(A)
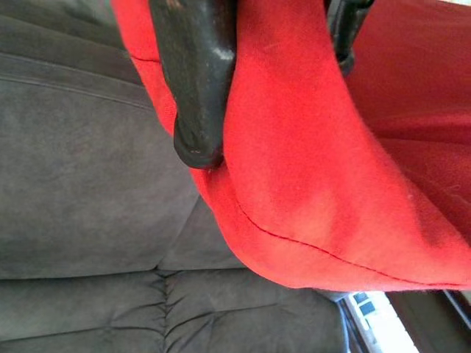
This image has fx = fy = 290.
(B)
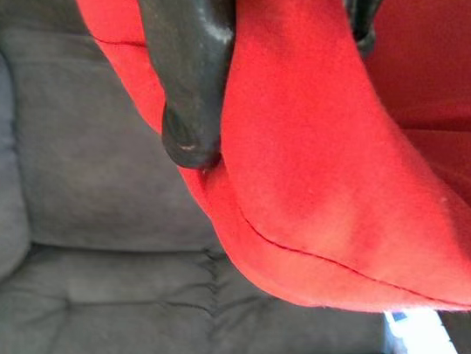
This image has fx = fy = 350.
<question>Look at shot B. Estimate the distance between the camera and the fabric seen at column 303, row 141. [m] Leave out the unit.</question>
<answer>0.057</answer>
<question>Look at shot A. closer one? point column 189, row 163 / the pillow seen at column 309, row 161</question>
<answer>pillow seen at column 309, row 161</answer>
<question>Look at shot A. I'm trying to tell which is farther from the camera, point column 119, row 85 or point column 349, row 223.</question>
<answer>point column 119, row 85</answer>
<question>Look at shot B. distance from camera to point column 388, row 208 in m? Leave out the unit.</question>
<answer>0.062</answer>
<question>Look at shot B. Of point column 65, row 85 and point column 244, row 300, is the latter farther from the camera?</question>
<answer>Yes.</answer>
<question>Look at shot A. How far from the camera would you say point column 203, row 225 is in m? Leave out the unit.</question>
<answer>0.696</answer>
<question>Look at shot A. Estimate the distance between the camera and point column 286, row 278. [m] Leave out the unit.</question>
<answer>0.075</answer>
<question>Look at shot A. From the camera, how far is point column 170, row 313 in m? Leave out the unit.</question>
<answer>0.847</answer>
